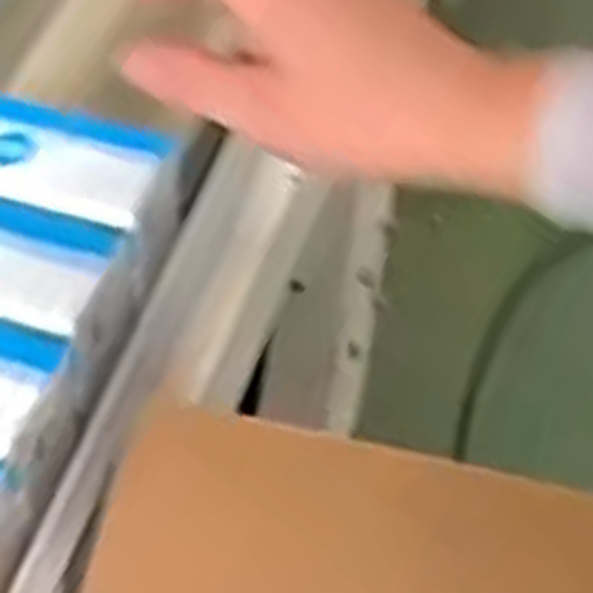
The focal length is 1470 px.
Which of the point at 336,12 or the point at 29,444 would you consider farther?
the point at 29,444

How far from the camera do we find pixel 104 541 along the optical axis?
56.0 cm

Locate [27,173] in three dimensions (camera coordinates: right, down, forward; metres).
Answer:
(-0.120, -0.055, 0.651)

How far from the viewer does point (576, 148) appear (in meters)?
0.457

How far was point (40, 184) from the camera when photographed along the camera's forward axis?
64.9cm

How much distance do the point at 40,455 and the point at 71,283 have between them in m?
0.071

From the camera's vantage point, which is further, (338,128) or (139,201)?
(139,201)

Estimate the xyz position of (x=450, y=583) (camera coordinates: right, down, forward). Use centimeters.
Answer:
(5.9, 10.9, 58.0)

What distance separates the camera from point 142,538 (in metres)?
0.563

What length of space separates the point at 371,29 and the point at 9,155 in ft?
0.759

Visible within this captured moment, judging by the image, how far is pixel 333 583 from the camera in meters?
0.570

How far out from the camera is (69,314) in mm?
605

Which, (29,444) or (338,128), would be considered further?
(29,444)

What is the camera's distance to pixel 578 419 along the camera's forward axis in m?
1.766

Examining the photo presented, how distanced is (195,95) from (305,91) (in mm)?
39

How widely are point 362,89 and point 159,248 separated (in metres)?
0.202

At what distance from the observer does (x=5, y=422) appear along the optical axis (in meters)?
0.574

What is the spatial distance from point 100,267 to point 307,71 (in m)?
0.168

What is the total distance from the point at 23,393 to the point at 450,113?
208 mm

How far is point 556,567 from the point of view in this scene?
1.949 feet

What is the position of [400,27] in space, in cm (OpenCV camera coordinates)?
(3.4, -8.9, 48.4)
